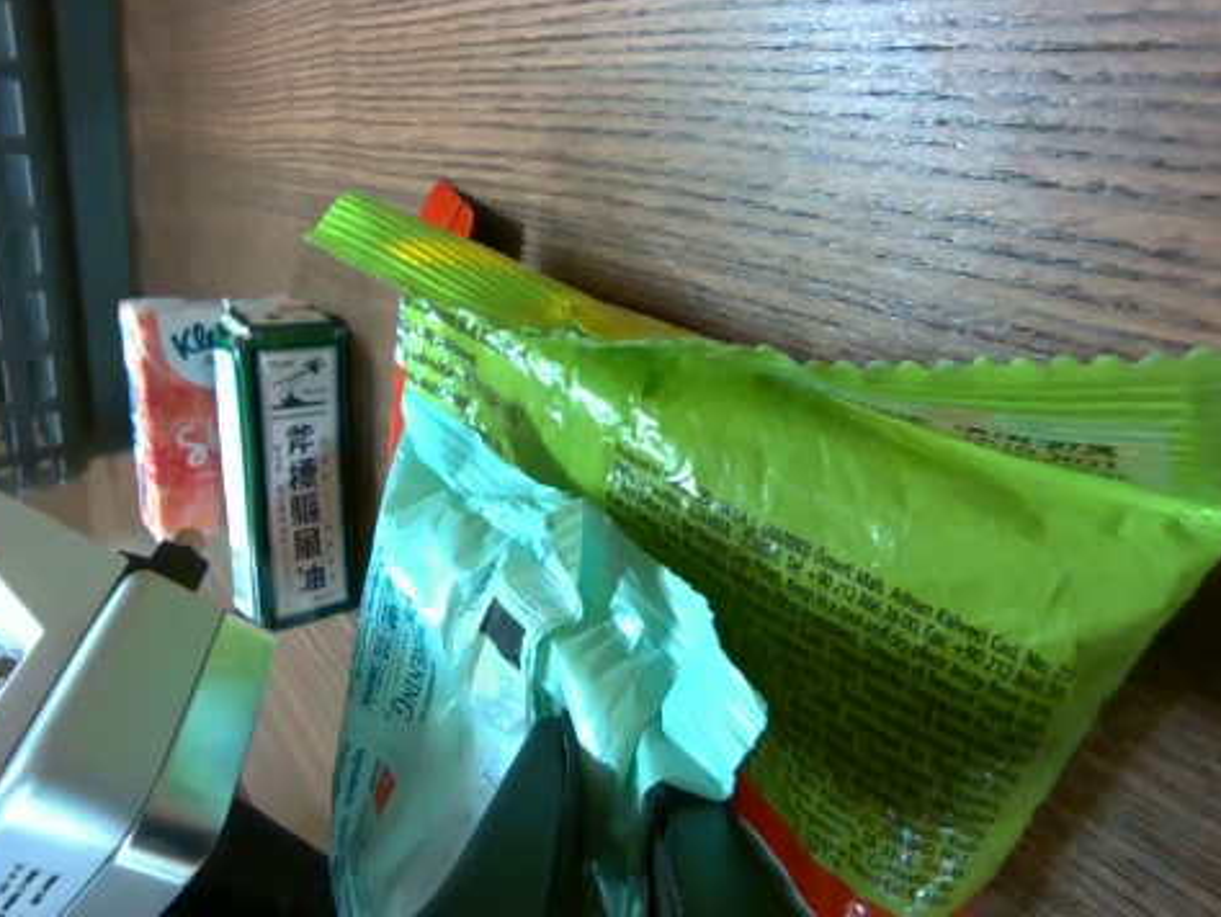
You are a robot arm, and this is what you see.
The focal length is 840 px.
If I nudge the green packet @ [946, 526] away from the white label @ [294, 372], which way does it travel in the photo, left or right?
right
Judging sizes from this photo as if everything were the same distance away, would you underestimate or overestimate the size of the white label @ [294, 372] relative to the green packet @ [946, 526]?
underestimate
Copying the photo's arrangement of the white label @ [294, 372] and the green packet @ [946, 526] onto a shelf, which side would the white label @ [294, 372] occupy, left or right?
left
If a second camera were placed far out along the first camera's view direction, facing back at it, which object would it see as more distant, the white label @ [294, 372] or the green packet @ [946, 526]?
the green packet
